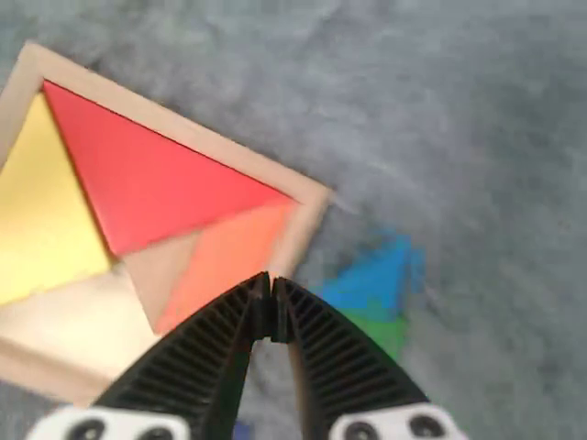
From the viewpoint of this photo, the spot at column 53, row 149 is 15 centimetres away.
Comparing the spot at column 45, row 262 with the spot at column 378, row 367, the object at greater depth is the spot at column 45, row 262.
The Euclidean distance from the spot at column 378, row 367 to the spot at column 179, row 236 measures 9 centimetres.
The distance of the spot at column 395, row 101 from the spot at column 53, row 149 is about 13 centimetres.
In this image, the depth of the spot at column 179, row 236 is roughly 16 centimetres.
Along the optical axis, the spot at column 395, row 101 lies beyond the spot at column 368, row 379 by 8 centimetres.
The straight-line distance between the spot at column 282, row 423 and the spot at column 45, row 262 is 12 centimetres.
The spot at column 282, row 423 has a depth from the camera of 18 centimetres.
